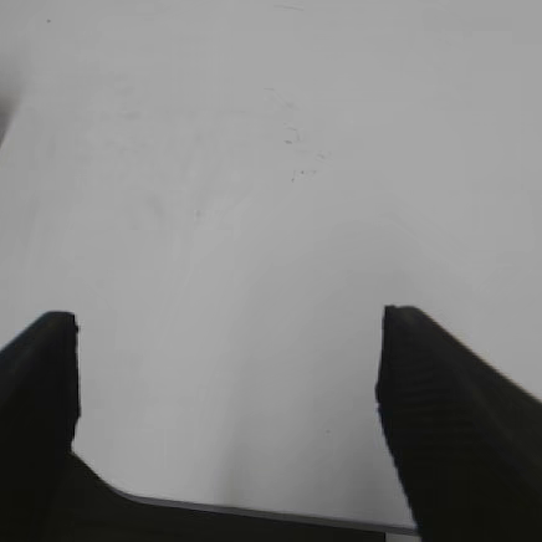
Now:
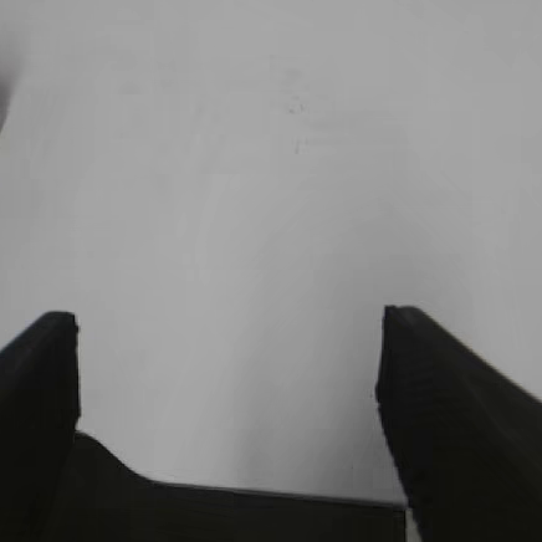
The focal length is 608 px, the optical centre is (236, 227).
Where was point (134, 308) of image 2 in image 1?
[123, 322]
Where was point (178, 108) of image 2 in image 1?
[176, 134]
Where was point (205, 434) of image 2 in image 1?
[190, 450]
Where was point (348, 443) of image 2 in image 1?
[336, 463]
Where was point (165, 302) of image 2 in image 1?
[155, 317]
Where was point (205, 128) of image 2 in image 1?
[202, 153]
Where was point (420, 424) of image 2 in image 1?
on the gripper
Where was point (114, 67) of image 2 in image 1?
[116, 94]
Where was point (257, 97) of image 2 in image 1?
[254, 127]
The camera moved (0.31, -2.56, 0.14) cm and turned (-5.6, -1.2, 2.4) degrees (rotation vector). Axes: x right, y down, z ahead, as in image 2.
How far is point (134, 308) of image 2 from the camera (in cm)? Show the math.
In image 1: (123, 322)
Lens distortion: small
Without the rotation = (123, 322) rotated by (5.6, 1.2, -2.4) degrees = (140, 266)
Shift in y = 266 − 308 = -42 px
Pixels from centre = 266 − 227 = 39 px
Depth = (focal length × move down − pixels from centre × move ahead) / shift = (608 × (-2.56) − 39 × 0.14) / (-42) = (-1556.48 − 5.46) / (-42) = -1561.94 / (-42) = 37.2 cm
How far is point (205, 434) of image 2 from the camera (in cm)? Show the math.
In image 1: (190, 450)
Lens distortion: small
Without the rotation = (190, 450) rotated by (5.6, 1.2, -2.4) degrees = (212, 386)
Shift in y = 386 − 434 = -48 px
Pixels from centre = 386 − 227 = 159 px
Depth = (focal length × move down − pixels from centre × move ahead) / shift = (608 × (-2.56) − 159 × 0.14) / (-48) = (-1556.48 − 22.26) / (-48) = -1578.74 / (-48) = 32.9 cm
